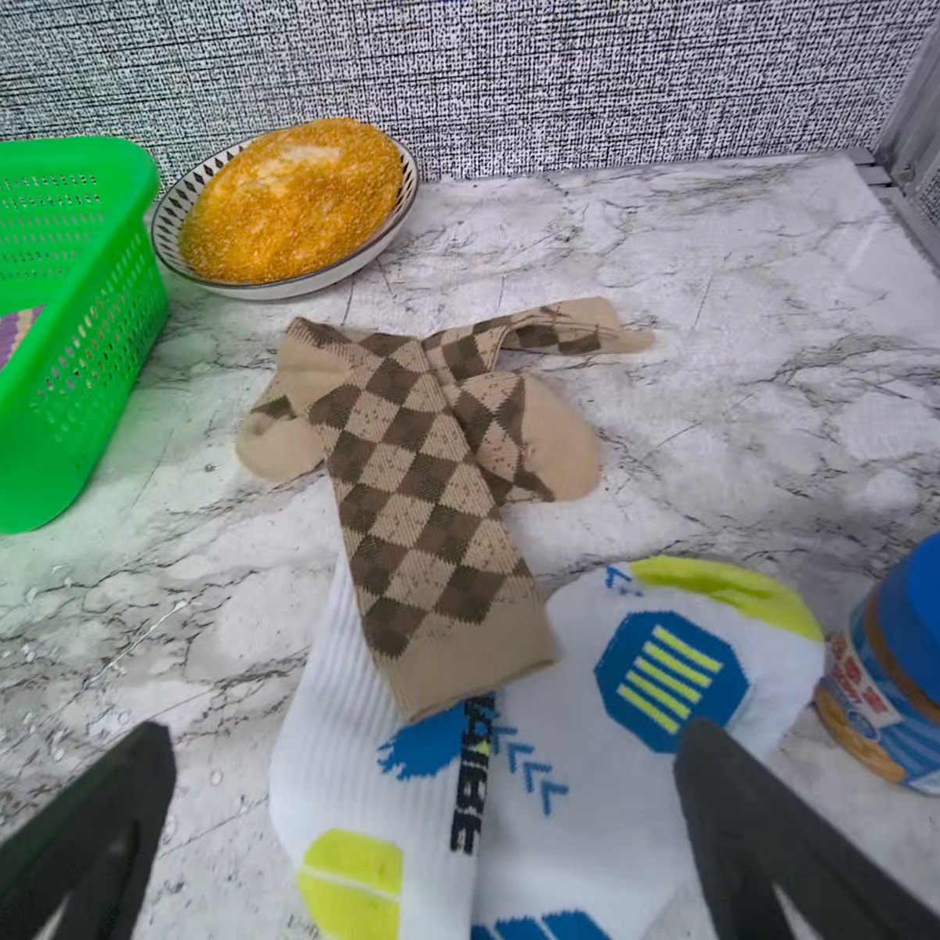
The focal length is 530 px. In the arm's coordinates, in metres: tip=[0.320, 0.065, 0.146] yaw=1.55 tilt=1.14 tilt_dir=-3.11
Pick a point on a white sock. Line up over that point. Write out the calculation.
White sock: at (343, 733)
Where the gripper would land: (462, 830)
Gap right in the image ≈ -0.048 m
Gap up in the image ≈ 0.032 m
Image right, in the arm's axes = (cos(yaw), sin(yaw)) = (cos(1.55), sin(1.55)) = (0.021, 1.000)
Image up, in the arm's axes = (-sin(yaw), cos(yaw)) = (-1.000, 0.021)
Move = gap right × image right + gap up × image up = -0.048 × (0.021, 1.000) + 0.032 × (-1.000, 0.021) = (-0.033, -0.047) m
Target = tip + move = (0.320, 0.065) + (-0.033, -0.047) = (0.287, 0.018) m
Distance to move = √((-0.033)² + (-0.047)²) = 0.057 m
Lined up already (within 0.02 m)? 0.057 ≥ 0.02, so no
